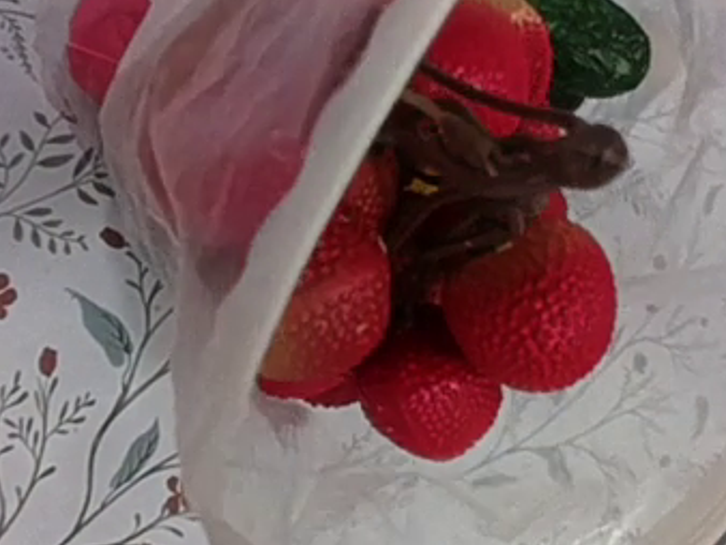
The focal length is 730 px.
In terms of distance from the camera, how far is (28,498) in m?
0.225

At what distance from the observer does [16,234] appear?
9.26 inches

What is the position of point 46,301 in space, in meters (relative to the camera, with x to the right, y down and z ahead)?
(-0.109, 0.011, 0.237)

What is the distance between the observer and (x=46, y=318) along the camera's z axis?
0.777 ft

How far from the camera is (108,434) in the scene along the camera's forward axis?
241mm

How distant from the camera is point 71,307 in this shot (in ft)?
0.792

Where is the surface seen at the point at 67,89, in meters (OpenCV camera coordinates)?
(-0.109, -0.066, 0.249)

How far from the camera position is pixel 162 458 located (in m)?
0.248

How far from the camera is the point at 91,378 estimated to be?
0.241 metres

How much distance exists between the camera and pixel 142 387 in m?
0.249

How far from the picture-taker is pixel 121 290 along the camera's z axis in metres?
0.250

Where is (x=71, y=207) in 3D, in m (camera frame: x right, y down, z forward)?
(-0.103, -0.022, 0.245)
